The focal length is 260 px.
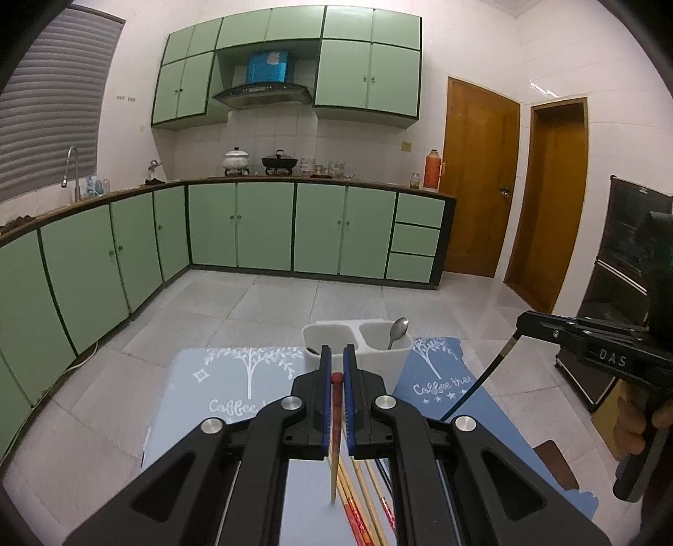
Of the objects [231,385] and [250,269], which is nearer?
[231,385]

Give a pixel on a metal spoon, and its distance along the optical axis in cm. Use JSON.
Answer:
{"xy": [398, 330], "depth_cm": 38.2}

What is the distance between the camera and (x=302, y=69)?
5.716ft

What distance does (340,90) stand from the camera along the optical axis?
1.49 meters

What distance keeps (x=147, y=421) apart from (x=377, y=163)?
7.990ft

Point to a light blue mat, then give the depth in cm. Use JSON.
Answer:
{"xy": [236, 390], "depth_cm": 37.4}

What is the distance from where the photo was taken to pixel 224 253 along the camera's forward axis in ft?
6.48

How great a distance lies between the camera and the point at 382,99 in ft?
4.95

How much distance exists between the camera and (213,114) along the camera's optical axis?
1.67 metres

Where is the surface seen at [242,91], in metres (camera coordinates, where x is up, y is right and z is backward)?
(1.506, -0.734, -1.478)

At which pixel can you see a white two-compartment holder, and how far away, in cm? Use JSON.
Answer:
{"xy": [398, 360], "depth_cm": 33.6}

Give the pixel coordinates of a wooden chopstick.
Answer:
[335,440]

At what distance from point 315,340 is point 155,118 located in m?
2.56

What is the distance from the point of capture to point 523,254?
224.0cm

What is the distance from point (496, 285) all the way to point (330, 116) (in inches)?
90.18

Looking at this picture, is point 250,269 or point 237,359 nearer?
point 237,359

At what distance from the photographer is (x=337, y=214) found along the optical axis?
1.82 m

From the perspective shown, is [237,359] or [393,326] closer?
[393,326]

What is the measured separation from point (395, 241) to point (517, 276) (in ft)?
5.43

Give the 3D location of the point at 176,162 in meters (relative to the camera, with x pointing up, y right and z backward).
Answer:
(1.305, -1.691, -2.106)

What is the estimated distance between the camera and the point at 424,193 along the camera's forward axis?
1715 millimetres
